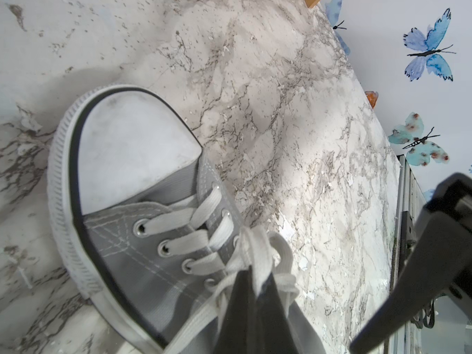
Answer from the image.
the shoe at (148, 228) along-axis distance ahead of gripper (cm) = 2.4
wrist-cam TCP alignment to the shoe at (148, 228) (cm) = 5.1 left, 0.4 up
